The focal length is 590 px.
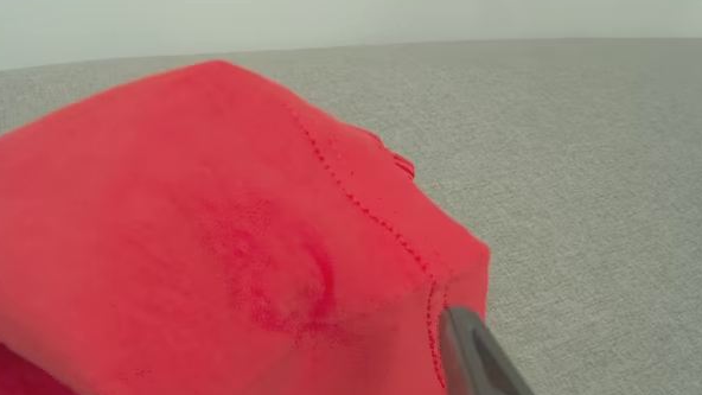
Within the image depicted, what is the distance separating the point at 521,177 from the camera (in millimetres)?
290

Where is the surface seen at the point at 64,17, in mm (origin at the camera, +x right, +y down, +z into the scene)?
(-205, -127, 440)

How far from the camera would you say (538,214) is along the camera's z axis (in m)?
0.271

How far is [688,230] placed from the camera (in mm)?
283

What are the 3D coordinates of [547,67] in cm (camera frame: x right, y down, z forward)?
(12.3, -8.1, 38.8)

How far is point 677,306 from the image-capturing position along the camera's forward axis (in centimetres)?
24.2

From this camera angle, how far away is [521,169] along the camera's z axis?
0.295m

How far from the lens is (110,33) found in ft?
1.505

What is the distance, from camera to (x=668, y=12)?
648 millimetres

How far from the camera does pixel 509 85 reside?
35.8cm

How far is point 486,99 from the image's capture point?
1.123 feet
